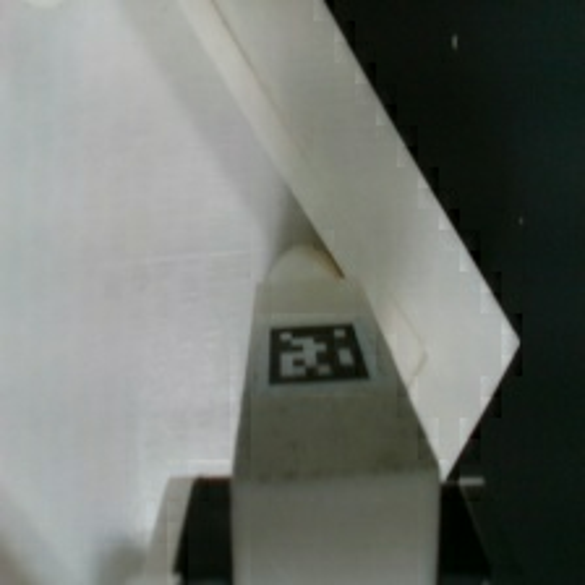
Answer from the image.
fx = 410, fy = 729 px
what depth is the spot at x=562, y=63 at
Roughly is fine. Approx. 14cm.
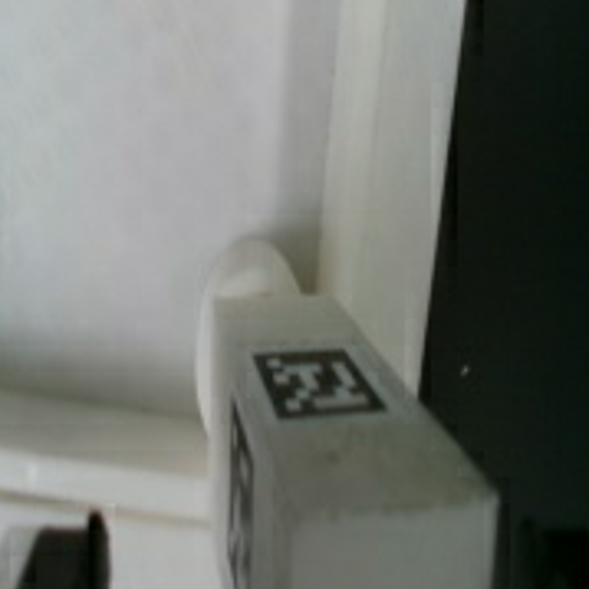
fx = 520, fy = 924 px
what depth is the spot at x=547, y=70 at
Roughly is fine. Approx. 17cm.
